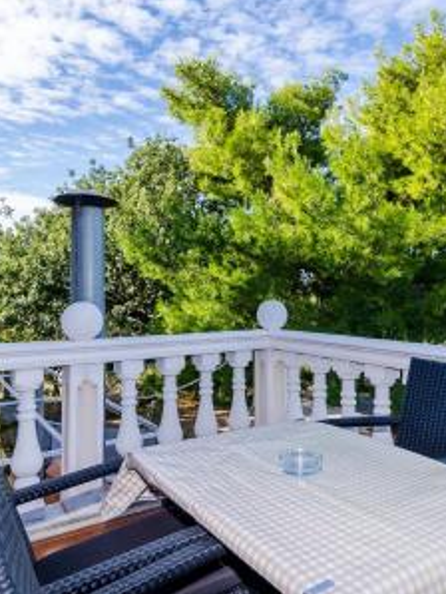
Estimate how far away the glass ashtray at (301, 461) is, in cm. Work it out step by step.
Endpoints: (279, 461), (323, 461)
Real span ≈ 12.2 cm
Span in pixels = 323 − 279 = 44 px
Focal length ≈ 510 px
Distance = focal length × real span / span in pixels = 510 × 12.2 / 44 = 141.4 cm
